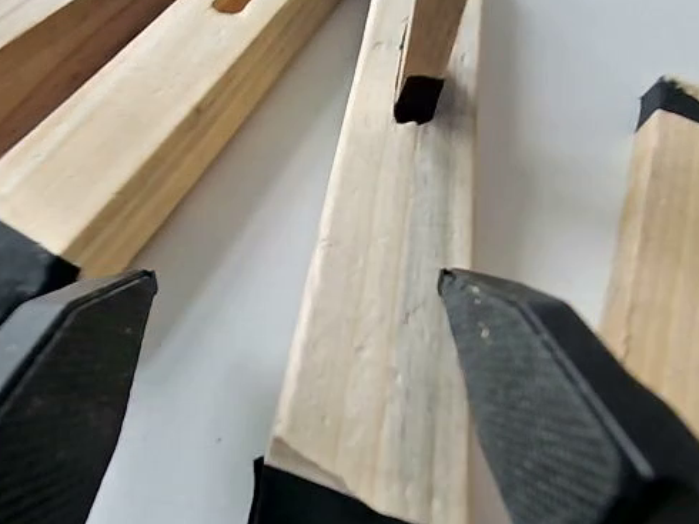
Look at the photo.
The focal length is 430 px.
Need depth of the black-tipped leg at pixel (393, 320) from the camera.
9.5 centimetres
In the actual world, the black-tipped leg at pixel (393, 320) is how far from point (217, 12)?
10.3 centimetres
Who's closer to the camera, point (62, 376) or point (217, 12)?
Point (62, 376)
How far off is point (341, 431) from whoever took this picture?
8.4 centimetres
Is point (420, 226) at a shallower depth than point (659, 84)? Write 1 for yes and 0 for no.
1
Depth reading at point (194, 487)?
9.0 centimetres
